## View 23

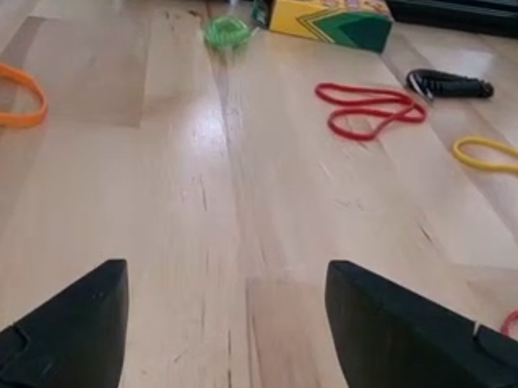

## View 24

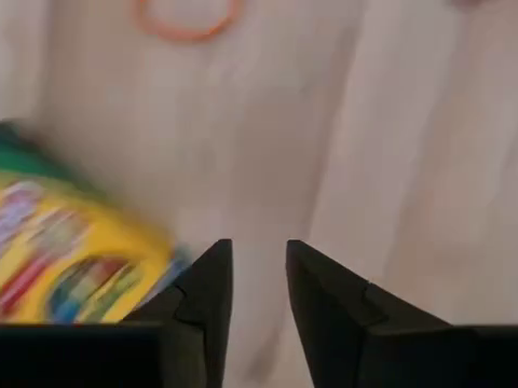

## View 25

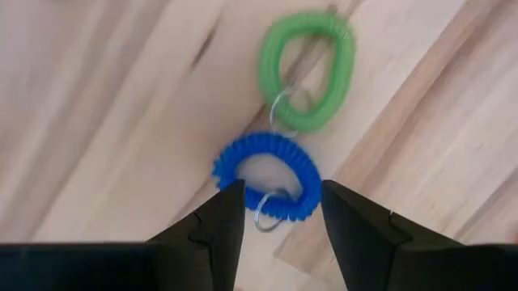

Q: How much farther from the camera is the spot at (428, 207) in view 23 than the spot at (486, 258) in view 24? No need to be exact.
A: 77 mm
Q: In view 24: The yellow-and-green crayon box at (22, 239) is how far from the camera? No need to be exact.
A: 133 mm
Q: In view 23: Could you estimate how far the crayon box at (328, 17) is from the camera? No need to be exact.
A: 439 mm
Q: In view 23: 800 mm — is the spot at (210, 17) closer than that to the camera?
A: yes
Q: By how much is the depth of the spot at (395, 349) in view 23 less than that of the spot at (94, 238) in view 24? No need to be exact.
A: 57 mm
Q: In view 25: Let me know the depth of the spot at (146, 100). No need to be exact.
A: 121 mm
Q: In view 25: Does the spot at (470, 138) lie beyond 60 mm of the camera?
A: yes
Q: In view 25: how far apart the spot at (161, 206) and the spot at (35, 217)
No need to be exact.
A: 62 mm
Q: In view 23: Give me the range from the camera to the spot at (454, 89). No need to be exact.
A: 395 mm
